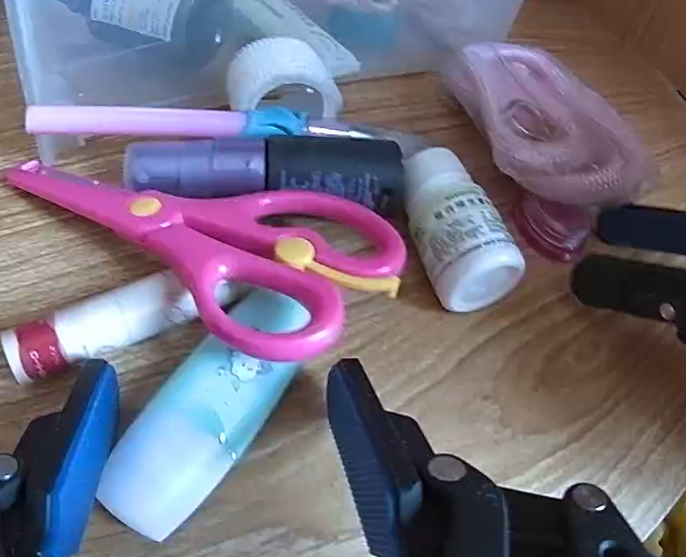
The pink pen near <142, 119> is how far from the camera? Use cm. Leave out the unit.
14.3
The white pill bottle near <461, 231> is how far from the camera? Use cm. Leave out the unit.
14.6
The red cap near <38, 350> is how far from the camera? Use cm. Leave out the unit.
10.4
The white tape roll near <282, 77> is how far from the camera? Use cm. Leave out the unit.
15.7
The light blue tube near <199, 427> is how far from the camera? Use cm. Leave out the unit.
10.7
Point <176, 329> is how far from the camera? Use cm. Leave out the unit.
13.3
